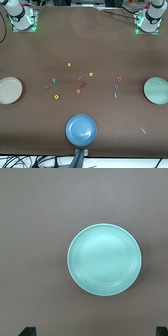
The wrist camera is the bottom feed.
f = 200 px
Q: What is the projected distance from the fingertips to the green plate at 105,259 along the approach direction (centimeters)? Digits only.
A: 40.0
